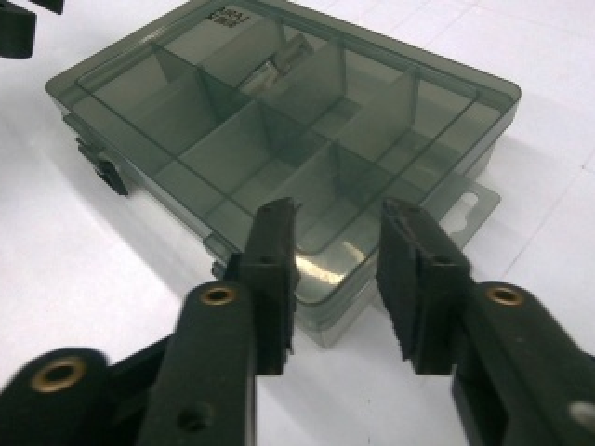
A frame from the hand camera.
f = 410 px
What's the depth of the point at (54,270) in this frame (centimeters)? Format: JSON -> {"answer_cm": 20.9}
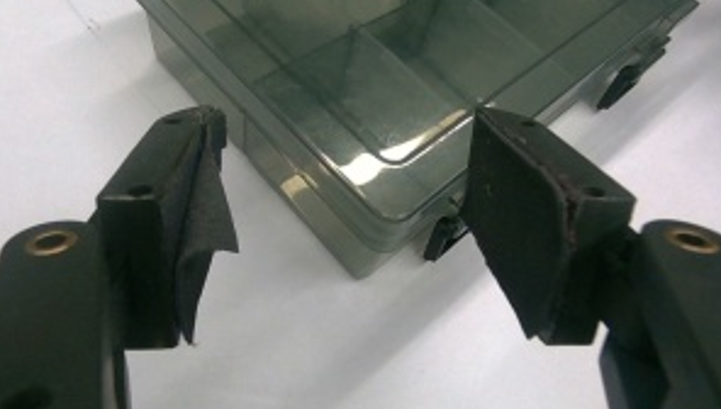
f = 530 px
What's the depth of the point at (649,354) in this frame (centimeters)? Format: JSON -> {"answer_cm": 7.5}
